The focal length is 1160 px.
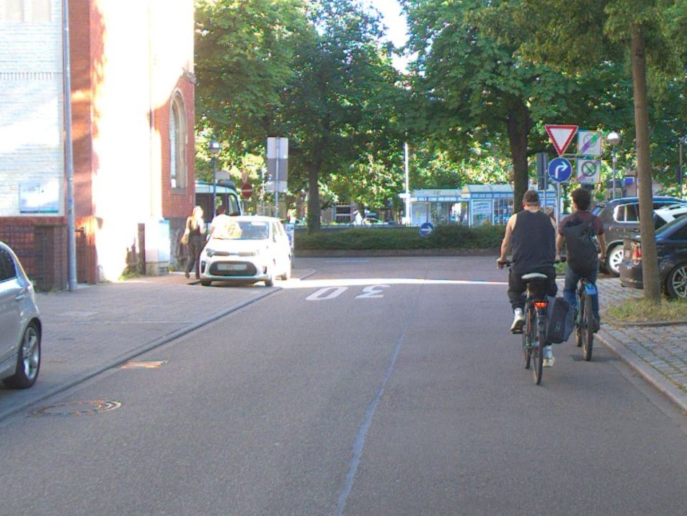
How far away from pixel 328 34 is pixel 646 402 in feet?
130

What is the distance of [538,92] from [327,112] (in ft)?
28.2

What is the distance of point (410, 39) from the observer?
1882 inches

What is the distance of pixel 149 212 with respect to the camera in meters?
30.3

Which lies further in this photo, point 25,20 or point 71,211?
point 25,20

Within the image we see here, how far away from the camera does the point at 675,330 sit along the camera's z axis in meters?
14.2

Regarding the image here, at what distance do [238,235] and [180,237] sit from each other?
6.31 meters

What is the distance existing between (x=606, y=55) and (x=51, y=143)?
13.9m

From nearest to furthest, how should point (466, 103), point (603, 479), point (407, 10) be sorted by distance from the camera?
point (603, 479) < point (407, 10) < point (466, 103)

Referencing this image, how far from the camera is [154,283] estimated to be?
26763mm

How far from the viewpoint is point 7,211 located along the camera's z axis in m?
25.9

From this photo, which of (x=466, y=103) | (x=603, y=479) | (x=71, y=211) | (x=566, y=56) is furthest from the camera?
(x=466, y=103)

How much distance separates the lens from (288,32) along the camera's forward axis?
38.3 metres

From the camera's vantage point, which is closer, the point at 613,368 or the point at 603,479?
the point at 603,479

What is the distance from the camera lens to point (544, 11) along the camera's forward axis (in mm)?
16177

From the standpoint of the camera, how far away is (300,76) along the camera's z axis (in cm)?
4538

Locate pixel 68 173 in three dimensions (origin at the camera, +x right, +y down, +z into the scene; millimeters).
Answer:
(-5873, -1739, 25785)

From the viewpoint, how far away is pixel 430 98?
145 feet

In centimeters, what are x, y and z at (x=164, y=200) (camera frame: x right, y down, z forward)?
(-464, -143, 3114)

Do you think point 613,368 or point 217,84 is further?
point 217,84

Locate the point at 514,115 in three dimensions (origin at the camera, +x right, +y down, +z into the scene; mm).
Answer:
(6789, -5397, 45865)

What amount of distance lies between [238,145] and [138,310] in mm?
29755

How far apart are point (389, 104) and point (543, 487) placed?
38.5 metres
